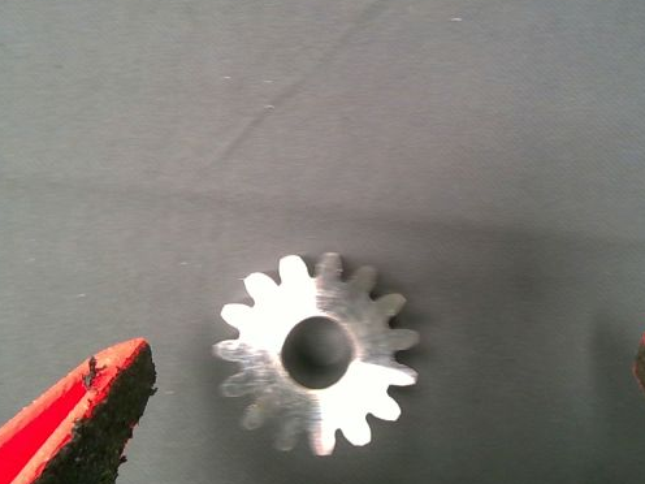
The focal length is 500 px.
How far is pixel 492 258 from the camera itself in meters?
0.126

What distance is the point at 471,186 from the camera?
0.126m

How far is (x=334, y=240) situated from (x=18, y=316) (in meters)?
0.082

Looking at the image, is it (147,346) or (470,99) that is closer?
(147,346)

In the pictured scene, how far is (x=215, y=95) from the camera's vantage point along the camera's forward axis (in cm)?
13.0

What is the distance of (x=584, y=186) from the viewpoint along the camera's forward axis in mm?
125

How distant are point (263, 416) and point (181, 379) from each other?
3.2 centimetres

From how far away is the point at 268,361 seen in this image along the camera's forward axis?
4.25 inches

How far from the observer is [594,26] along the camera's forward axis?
0.411 ft

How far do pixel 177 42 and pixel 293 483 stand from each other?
0.117 m

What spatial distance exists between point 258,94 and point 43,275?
0.071 m

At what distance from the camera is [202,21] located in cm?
13.1

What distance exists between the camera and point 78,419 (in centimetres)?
7.5

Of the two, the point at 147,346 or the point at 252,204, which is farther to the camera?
the point at 252,204

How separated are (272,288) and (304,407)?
0.026 m

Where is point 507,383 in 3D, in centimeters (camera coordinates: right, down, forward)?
(4.7, 3.6, 12.5)

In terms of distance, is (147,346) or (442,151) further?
(442,151)

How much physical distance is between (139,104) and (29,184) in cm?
3.5

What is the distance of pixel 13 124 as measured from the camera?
0.132 meters

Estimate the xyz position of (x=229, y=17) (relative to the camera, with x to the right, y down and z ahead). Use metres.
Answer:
(-0.024, -0.059, 0.130)

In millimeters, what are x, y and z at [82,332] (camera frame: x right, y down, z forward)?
(-60, 23, 131)
